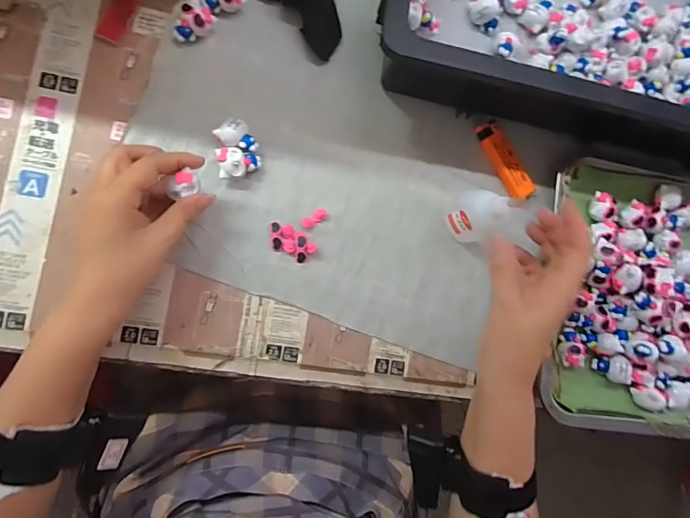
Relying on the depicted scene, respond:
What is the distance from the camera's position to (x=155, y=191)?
31.5 cm

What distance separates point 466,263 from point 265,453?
25.9 centimetres

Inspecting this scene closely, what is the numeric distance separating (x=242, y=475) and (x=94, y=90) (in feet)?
1.141

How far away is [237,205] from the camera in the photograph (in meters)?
0.354

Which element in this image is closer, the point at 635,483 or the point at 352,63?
the point at 352,63

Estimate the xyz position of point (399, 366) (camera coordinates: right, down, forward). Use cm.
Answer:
(4.9, 9.6, 37.4)

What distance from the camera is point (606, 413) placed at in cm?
39.1

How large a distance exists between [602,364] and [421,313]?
183 mm

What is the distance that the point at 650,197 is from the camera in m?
0.423

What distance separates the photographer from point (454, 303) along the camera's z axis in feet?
1.276

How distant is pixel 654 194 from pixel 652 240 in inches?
1.83

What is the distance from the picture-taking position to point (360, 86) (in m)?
0.384

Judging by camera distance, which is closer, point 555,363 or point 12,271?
point 12,271

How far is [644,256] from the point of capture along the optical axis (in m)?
0.405

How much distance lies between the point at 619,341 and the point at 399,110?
304 millimetres

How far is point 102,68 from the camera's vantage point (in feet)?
1.130

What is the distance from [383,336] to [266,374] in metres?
0.107

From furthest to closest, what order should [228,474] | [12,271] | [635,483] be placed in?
1. [635,483]
2. [228,474]
3. [12,271]

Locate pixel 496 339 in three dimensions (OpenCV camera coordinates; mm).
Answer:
(113, 60, 310)

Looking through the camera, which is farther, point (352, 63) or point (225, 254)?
point (352, 63)

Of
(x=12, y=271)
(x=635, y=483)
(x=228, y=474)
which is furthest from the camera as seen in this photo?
(x=635, y=483)

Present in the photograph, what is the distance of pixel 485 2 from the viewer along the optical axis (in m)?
0.390

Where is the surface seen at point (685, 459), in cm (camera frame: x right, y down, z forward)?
(100.5, 59.2, 123.3)
